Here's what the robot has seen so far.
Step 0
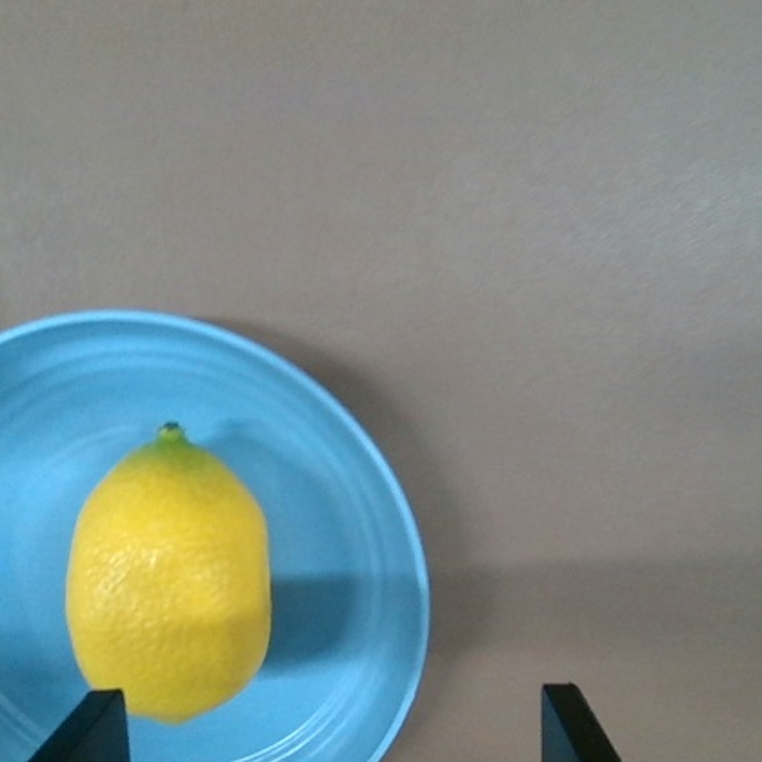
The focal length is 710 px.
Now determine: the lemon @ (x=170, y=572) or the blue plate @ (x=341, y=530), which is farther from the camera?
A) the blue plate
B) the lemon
A
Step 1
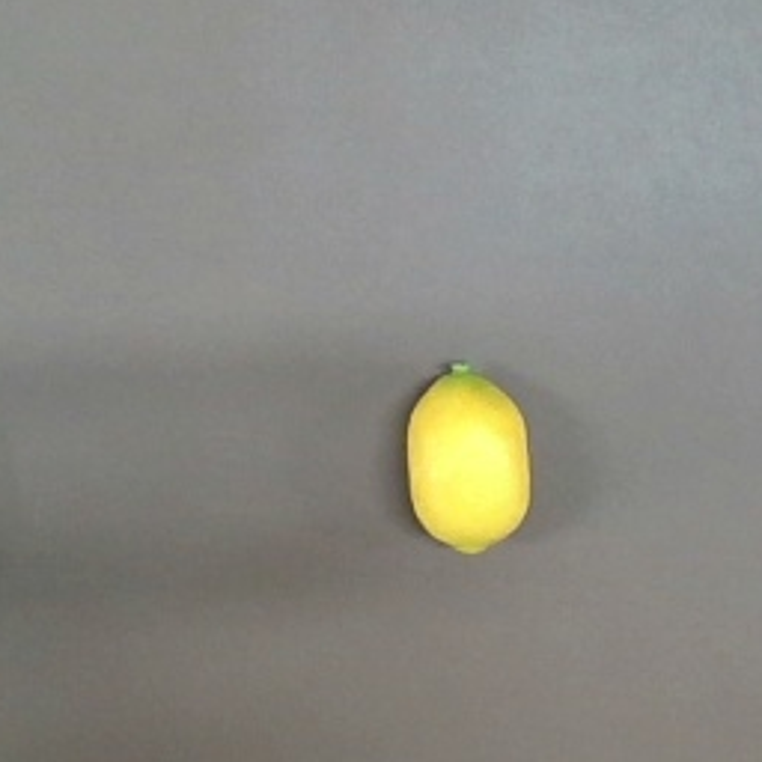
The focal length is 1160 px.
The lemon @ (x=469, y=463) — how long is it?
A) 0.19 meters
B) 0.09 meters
B
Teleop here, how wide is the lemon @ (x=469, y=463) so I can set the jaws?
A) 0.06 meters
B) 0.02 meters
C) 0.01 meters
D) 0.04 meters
A
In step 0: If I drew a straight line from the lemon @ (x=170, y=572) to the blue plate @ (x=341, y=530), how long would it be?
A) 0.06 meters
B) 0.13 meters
A
